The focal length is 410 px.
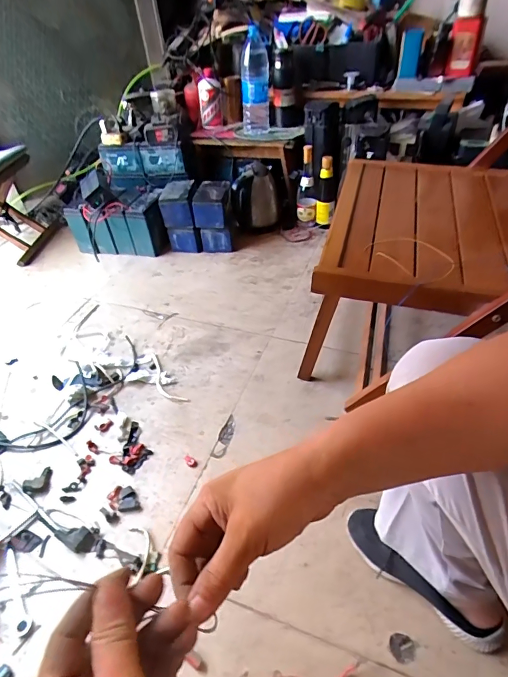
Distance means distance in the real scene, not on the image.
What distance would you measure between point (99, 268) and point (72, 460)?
0.734 m

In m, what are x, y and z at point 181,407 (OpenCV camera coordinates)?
(-0.165, 0.157, 0.936)

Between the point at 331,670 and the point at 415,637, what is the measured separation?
0.130m

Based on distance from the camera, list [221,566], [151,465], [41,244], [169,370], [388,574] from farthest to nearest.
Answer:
1. [41,244]
2. [169,370]
3. [151,465]
4. [388,574]
5. [221,566]

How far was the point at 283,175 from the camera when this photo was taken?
1471 mm

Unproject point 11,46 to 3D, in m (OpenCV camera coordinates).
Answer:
(-0.792, -0.954, 1.340)

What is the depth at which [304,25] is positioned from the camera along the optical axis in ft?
4.315

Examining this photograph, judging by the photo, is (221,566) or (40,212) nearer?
(221,566)

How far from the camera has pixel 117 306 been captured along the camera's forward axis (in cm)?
124.0

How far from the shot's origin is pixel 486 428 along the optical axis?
11.32 inches

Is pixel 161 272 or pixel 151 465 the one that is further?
pixel 161 272

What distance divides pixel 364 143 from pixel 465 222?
37.4cm

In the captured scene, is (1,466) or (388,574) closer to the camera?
(388,574)

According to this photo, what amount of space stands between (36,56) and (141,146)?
0.455 m

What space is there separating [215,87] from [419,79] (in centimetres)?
68.7

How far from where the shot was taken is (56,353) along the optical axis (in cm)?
110.5

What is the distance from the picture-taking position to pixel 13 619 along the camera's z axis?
25.62 inches

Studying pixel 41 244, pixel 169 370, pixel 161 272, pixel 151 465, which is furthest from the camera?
pixel 41 244

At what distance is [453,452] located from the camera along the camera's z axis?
292 millimetres

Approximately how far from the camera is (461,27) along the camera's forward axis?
134.9 centimetres

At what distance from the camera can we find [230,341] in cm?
108.5

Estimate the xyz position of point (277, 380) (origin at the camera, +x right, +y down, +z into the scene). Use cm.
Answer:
(5.6, 10.1, 98.4)

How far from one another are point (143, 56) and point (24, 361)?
1152mm
